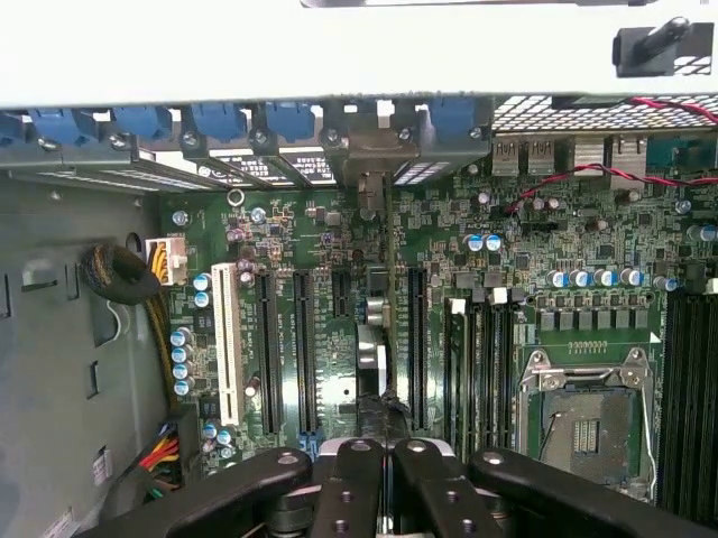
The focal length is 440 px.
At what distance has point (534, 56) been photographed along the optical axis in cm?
8.4

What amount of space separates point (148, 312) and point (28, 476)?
0.313 feet

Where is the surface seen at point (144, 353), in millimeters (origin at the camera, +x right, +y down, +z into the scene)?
(-110, 41, 226)

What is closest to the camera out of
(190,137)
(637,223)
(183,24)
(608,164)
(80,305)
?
(183,24)

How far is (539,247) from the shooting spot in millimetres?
238

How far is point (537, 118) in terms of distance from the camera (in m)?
0.173

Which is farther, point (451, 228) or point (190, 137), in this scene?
point (451, 228)

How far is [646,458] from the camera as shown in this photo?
0.250 metres

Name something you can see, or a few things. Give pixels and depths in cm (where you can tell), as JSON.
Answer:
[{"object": "gpu", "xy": [373, 342]}, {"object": "green motherboard", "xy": [494, 291], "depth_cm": 22.3}, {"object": "empty processor socket", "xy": [583, 420], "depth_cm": 24.7}]

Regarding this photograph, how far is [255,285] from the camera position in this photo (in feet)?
0.768

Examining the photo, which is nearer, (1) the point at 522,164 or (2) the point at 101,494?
(2) the point at 101,494

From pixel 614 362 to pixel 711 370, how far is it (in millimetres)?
55

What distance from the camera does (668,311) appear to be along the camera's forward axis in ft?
0.792

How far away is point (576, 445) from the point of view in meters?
0.248

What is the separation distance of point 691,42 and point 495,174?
0.134 meters

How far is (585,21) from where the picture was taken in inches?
3.28

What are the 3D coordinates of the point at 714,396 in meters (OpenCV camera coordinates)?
(0.201, 0.069, 0.246)

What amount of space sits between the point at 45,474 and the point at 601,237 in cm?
27.2
